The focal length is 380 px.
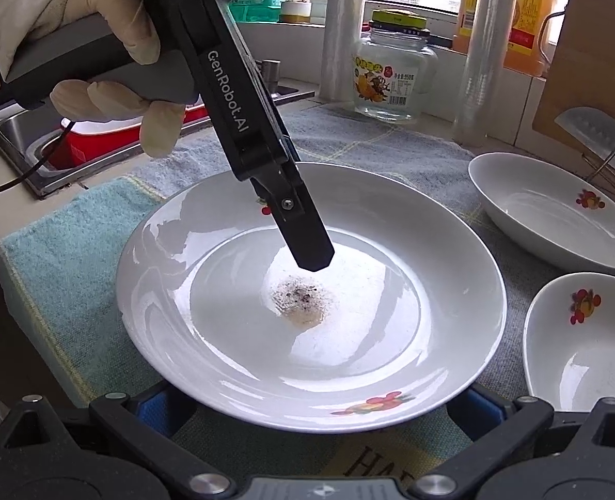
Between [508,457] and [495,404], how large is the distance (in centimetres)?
3.6

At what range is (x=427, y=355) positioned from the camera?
145 mm

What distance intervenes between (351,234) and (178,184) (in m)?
0.172

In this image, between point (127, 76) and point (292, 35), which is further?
point (292, 35)

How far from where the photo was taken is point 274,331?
16.0 cm

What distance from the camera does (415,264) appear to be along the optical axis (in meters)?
0.190

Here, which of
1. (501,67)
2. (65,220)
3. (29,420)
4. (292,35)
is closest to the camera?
(29,420)

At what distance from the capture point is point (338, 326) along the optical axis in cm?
16.2

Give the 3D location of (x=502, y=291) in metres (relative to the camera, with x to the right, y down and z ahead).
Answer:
(0.081, 0.016, 0.144)

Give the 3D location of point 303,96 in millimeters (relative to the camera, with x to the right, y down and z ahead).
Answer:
(-7, -232, 549)

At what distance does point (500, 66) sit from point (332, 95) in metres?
0.253

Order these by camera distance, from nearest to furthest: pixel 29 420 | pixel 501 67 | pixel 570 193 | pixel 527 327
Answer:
1. pixel 29 420
2. pixel 527 327
3. pixel 570 193
4. pixel 501 67

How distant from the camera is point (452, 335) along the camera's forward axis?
14.8cm

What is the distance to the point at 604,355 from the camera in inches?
6.81

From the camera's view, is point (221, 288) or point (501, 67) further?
point (501, 67)

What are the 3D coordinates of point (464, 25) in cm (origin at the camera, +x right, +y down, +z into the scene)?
(22.1, -33.2, 45.6)

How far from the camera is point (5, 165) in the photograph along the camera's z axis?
370 millimetres

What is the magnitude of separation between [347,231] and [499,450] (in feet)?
0.535

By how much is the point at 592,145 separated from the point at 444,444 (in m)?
0.384

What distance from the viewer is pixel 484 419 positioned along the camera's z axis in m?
0.094

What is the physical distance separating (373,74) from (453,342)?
407mm

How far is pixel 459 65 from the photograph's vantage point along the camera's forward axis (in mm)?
478

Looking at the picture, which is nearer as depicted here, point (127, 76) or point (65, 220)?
point (127, 76)
